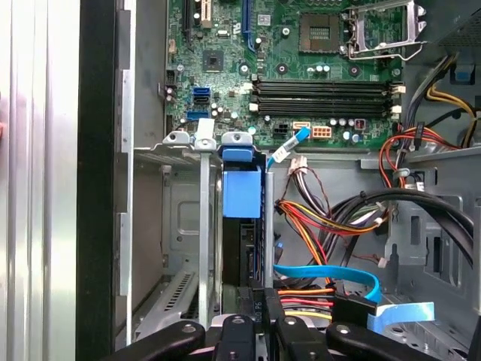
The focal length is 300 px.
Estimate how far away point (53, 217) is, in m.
0.326
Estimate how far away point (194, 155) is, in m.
0.214
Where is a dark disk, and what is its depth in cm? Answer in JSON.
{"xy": [281, 68], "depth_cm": 30.8}
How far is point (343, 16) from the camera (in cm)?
30.7
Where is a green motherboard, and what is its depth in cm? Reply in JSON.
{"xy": [273, 53], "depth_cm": 30.9}
